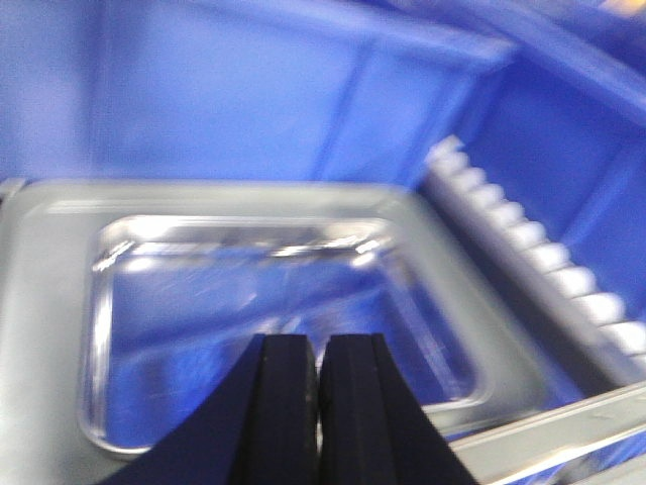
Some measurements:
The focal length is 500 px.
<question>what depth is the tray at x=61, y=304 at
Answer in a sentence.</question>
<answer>By my estimate, the tray at x=61, y=304 is 30.3 centimetres from the camera.</answer>
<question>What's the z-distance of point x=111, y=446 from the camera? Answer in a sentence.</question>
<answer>In camera coordinates, point x=111, y=446 has a depth of 24.8 centimetres.</answer>
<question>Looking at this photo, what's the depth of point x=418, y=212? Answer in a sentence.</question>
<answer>The estimated depth of point x=418, y=212 from the camera is 49.1 centimetres.</answer>
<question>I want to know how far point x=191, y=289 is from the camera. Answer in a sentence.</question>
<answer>The depth at point x=191, y=289 is 35.5 centimetres.</answer>
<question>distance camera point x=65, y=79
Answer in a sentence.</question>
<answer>The distance between the camera and point x=65, y=79 comes out to 33.3 centimetres.</answer>
